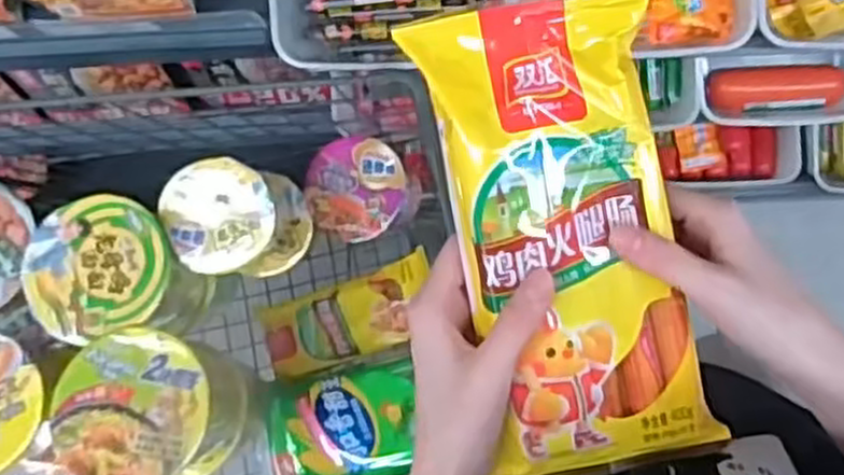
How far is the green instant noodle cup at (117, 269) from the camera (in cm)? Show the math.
Opposite edges: (21, 282), (215, 283)
Physical size ≈ 18.9 cm
Apparent size = √((215 - 21)² + (283 - 282)²) = 194 px
Focal length ≈ 840 px
Distance from the camera = focal length × physical size / apparent size = 840 × 18.9 / 194 = 81.8 cm
